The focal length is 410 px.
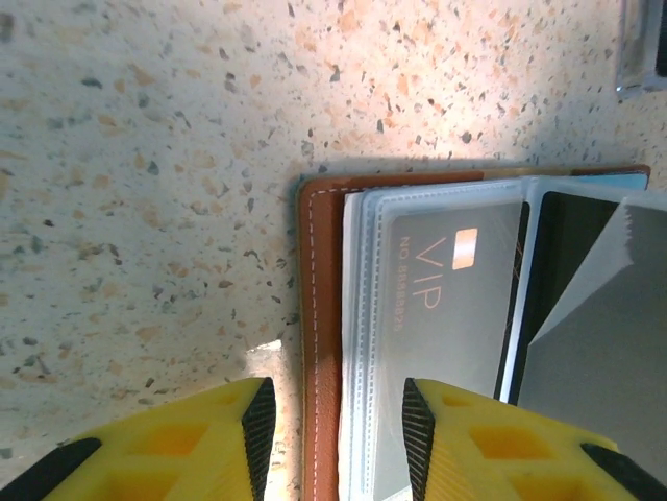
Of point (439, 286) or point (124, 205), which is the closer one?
point (124, 205)

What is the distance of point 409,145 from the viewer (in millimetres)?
107

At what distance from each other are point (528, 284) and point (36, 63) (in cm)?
13.6

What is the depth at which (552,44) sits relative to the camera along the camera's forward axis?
0.124 metres

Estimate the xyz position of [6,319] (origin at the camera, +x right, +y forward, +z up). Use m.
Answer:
(-0.059, 0.072, -0.013)

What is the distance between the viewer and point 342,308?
3.89 inches

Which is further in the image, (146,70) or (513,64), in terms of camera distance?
(513,64)

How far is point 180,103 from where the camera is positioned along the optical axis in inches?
3.04

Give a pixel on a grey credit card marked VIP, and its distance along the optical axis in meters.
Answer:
[448, 283], 0.111 meters

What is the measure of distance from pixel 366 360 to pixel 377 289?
0.020m

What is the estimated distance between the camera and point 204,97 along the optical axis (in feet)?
0.259

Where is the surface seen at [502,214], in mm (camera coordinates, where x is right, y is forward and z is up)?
(49, 117, 10)

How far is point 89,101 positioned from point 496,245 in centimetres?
10.5

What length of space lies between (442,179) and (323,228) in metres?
0.039

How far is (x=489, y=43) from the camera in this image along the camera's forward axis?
112mm

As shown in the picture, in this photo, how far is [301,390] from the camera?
0.359ft

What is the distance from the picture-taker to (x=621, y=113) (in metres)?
0.153

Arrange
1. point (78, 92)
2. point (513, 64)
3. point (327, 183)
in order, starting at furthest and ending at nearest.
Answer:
point (513, 64)
point (327, 183)
point (78, 92)

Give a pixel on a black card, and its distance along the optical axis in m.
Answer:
[547,271], 0.128 m
